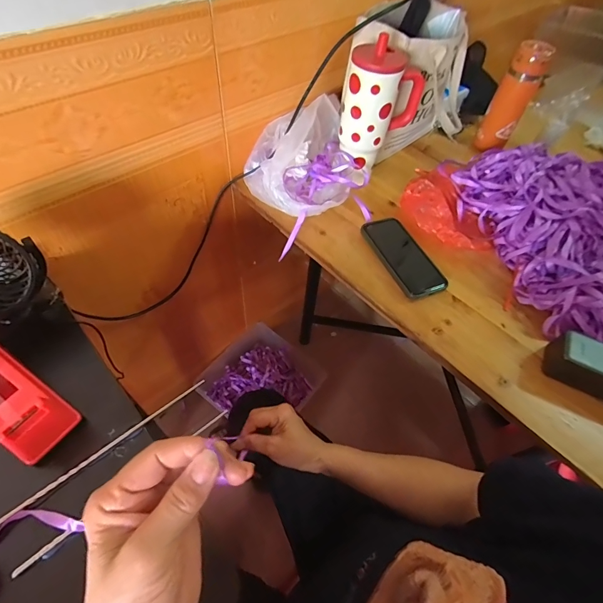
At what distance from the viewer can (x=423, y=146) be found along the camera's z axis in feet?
2.795

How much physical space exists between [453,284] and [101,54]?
0.574 m

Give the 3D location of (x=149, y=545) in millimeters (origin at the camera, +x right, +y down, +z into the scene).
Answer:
(-81, 130, 188)

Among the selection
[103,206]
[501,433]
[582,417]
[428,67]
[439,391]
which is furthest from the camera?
[439,391]

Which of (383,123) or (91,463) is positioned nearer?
(91,463)

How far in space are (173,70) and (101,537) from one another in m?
0.544

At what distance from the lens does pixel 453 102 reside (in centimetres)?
71.5

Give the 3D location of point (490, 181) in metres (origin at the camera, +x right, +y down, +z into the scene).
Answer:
(0.363, -0.232, 0.676)

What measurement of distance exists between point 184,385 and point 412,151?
884 mm

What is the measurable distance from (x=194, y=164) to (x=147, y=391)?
647mm

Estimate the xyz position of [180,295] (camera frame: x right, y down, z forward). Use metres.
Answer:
(-0.296, -0.015, 0.860)

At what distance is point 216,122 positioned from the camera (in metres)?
0.594

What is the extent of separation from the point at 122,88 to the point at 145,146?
8.4 cm

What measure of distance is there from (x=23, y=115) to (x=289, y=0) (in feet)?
1.385

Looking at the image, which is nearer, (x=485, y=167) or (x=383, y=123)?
(x=383, y=123)

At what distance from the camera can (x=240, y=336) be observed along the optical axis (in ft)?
3.774

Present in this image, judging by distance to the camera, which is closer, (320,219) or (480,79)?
(320,219)

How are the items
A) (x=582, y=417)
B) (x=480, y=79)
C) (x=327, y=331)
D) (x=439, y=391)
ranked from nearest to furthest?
(x=582, y=417)
(x=480, y=79)
(x=439, y=391)
(x=327, y=331)

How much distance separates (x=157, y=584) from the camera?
0.606 feet

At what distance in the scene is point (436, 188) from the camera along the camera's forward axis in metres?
0.653

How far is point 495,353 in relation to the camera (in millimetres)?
505

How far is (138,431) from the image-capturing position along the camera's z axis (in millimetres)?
390

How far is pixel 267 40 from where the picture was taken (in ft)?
1.865
